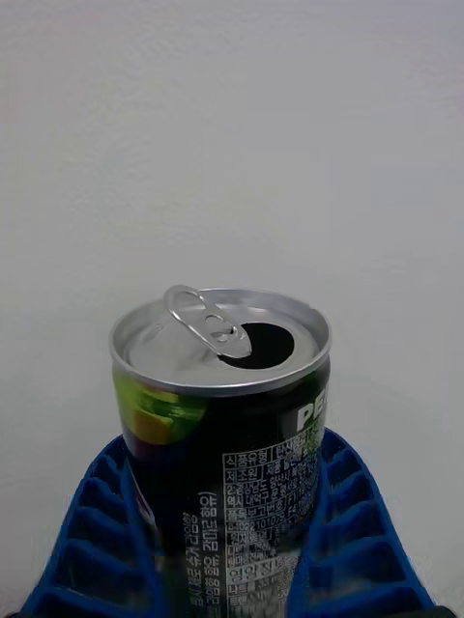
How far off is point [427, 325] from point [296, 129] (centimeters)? It comes to 13.3 cm.
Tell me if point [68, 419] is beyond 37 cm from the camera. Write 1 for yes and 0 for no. 0
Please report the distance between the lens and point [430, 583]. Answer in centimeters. Maybe 29.4 cm.
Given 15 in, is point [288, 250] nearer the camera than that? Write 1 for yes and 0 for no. 1
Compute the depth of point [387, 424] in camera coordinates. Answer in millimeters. 237 mm from the camera.
